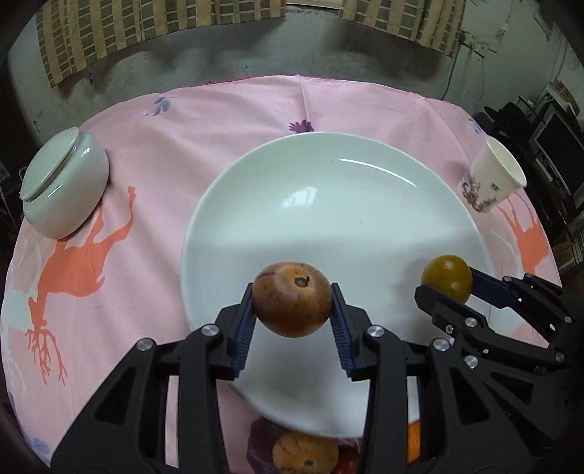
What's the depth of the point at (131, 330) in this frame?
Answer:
about 131 millimetres
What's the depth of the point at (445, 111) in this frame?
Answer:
about 317 millimetres
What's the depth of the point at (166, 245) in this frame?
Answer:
about 168 millimetres
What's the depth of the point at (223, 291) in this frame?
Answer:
about 151 millimetres
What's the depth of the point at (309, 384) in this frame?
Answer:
about 123 millimetres
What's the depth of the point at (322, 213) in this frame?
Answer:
about 193 millimetres
